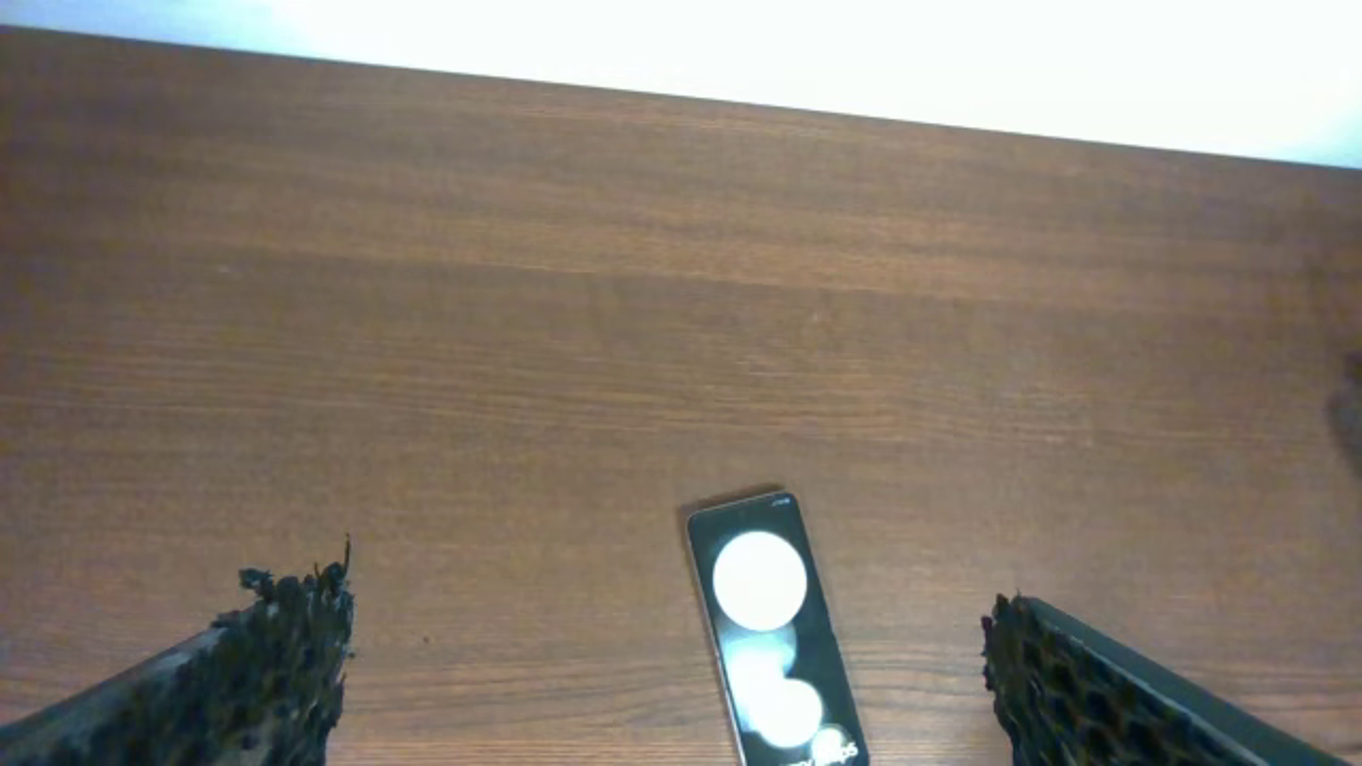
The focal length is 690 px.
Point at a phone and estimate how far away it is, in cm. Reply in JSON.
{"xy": [788, 688], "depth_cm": 39.6}
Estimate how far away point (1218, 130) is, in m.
0.542
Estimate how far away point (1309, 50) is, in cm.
46.4
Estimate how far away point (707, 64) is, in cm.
48.3
